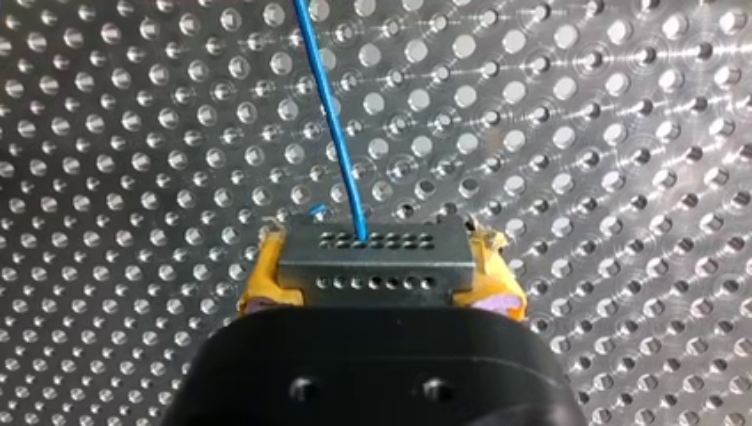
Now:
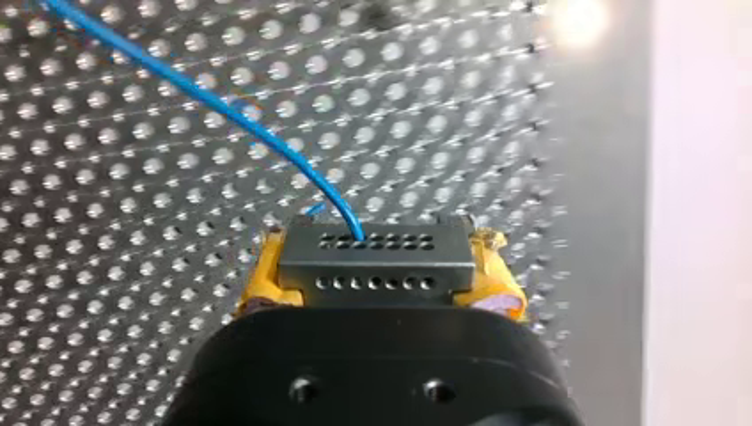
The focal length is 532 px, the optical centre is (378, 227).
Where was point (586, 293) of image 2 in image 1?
out of view
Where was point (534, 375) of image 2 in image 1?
on the gripper
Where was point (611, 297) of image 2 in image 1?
out of view
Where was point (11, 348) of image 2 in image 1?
hidden
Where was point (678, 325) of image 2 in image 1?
out of view
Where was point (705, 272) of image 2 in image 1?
out of view
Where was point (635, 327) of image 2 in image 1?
out of view
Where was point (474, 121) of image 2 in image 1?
out of view
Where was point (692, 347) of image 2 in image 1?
out of view
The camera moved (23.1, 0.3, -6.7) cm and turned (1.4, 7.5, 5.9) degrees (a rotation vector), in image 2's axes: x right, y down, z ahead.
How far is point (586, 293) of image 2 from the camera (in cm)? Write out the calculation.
Match in image 1: out of view, so can't triangulate
Estimated depth: about 35.4 cm
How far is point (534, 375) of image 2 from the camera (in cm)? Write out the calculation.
Match in image 1: it moves with the camera, so can't triangulate
Estimated depth: about 7.8 cm
